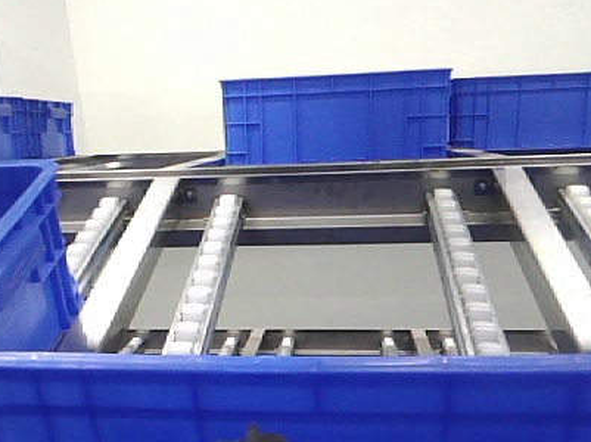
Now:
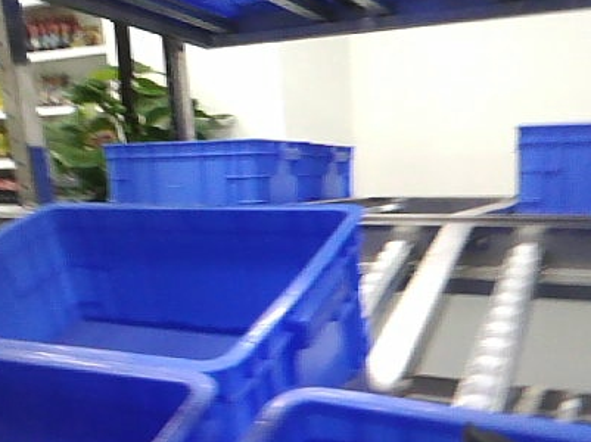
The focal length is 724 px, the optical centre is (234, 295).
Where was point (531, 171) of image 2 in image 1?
[235, 124]
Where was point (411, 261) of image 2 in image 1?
[126, 216]
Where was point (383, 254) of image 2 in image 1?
[98, 211]
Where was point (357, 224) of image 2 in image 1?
[56, 180]
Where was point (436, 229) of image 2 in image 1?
[148, 183]
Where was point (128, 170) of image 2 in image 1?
out of view
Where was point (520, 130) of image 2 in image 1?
[223, 84]
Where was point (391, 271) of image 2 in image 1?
[104, 228]
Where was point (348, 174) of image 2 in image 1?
[70, 131]
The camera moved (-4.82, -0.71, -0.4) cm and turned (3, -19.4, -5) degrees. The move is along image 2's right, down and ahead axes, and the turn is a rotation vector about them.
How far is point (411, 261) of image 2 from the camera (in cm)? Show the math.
Same point in image 1: (126, 216)
Lens distortion: small
With the camera's turn undone = (126, 216) rotated by (-3, 19.4, 5) degrees = (379, 256)
Parallax in x = 379 - 411 = -32 px
Pixels from centre = 379 - 234 = 145 px
Depth = (focal length * move right - pixels from centre * move ahead) / parallax = (724 * (-4.82) - 145 * (-0.4)) / (-32) = (-3489.68 - (-58)) / (-32) = -3431.68 / (-32) = 107.2 cm
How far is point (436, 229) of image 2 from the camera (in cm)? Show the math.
Same point in image 1: (148, 183)
Lens distortion: small
With the camera's turn undone = (148, 183) rotated by (-3, 19.4, 5) degrees = (404, 224)
Parallax in x = 404 - 436 = -32 px
Pixels from centre = 404 - 234 = 170 px
Depth = (focal length * move right - pixels from centre * move ahead) / parallax = (724 * (-4.82) - 170 * (-0.4)) / (-32) = (-3489.68 - (-68)) / (-32) = -3421.68 / (-32) = 106.9 cm
